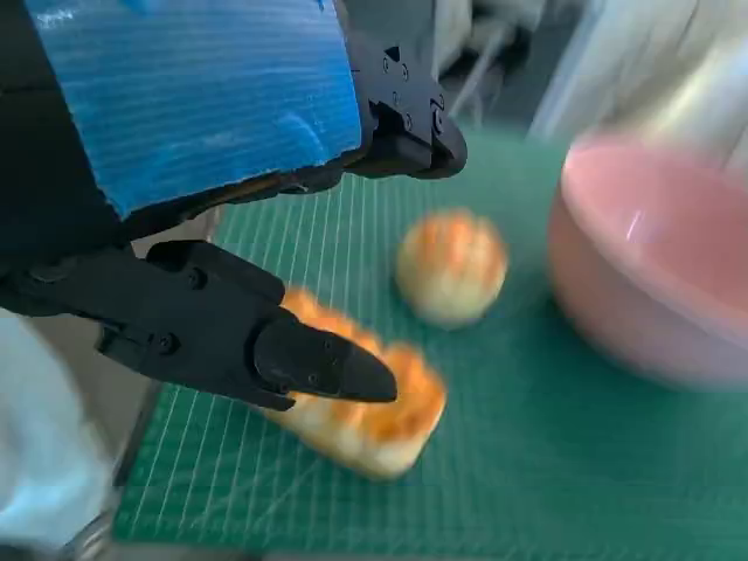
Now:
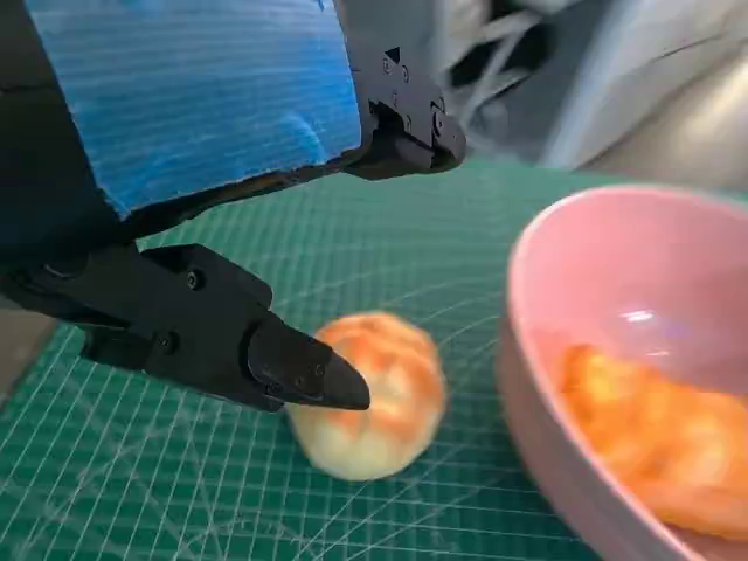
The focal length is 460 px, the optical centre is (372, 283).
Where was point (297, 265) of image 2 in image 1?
[372, 187]
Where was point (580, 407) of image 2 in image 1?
hidden
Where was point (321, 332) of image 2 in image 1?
[420, 216]
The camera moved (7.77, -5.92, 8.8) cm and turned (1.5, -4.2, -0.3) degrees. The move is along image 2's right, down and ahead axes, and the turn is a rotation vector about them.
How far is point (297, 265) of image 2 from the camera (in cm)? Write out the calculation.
Same point in image 1: (372, 187)
Lens distortion: small
Without the rotation = (372, 187) rotated by (-1.5, 4.2, 0.3) degrees = (406, 199)
Disparity in x = 406 - 297 = 109 px
Pixels from centre = 406 - 372 = 34 px
Depth = (focal length · move right - pixels from centre · move ahead) / disparity = (460 · 7.77 - 34 · 8.8) / 109 = (3574.2 - 299.2) / 109 = 3275 / 109 = 30.0 cm
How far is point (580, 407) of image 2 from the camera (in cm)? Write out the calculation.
Same point in image 1: hidden, so can't triangulate
Depth ≈ 19.0 cm
